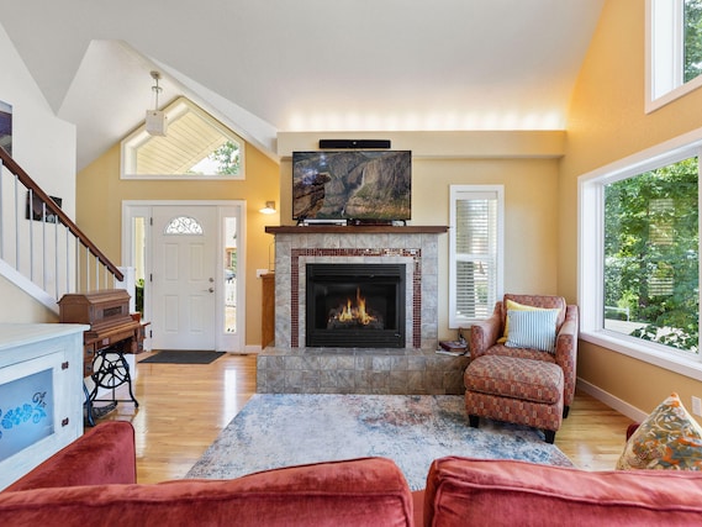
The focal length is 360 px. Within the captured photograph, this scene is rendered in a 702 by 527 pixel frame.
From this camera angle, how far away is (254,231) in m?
4.86

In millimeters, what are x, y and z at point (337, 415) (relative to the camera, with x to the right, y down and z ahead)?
(-107, 1207, 2874)

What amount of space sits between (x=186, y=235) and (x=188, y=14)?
2.60 m

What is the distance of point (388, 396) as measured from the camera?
3279 mm

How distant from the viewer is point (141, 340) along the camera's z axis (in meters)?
2.99

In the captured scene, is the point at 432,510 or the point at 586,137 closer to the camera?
the point at 432,510

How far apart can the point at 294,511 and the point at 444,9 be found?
3788 millimetres

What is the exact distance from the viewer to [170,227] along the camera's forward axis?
494 cm

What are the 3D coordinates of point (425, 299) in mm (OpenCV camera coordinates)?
(760, 367, 3696)

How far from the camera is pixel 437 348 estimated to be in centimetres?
358

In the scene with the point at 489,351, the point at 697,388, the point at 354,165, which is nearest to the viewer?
the point at 697,388

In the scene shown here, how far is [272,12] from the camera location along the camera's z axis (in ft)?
10.6

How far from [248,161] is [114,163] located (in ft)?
6.05

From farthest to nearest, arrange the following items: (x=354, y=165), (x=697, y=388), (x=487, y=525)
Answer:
(x=354, y=165), (x=697, y=388), (x=487, y=525)

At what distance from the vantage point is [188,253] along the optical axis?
491 centimetres

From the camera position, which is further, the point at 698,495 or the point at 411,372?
the point at 411,372

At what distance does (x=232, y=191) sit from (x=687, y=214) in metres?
4.64

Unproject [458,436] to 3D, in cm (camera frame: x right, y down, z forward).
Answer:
(75, 121, 252)

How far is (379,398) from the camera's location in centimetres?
325

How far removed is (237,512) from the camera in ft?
1.78

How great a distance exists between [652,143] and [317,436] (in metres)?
3.19

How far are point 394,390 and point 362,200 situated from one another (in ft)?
6.17
